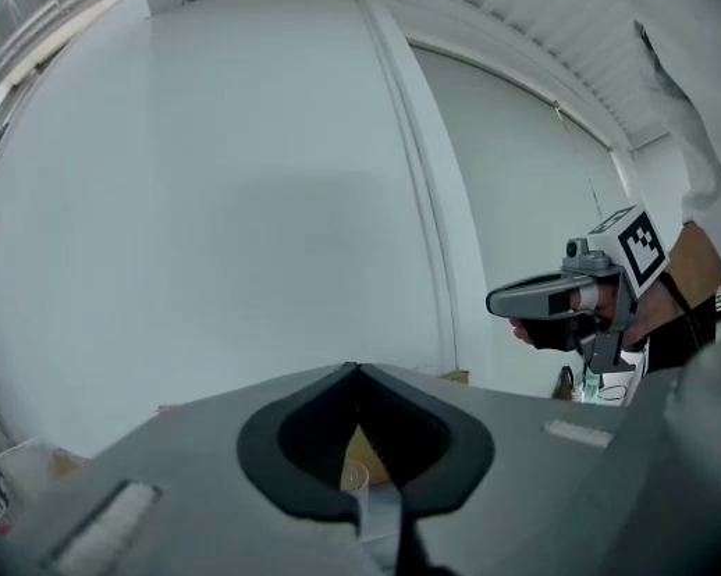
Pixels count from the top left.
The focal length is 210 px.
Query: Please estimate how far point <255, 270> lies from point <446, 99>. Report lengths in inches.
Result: Roughly 45.1 in
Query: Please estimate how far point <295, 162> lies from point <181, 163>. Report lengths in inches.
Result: Roughly 11.2 in
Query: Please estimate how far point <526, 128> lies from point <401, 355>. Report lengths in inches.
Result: Roughly 60.7 in
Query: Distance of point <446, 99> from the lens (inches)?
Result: Roughly 29.6 in
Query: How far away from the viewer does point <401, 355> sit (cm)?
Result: Roughly 42.2 cm
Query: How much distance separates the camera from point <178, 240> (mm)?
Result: Roughly 346 mm
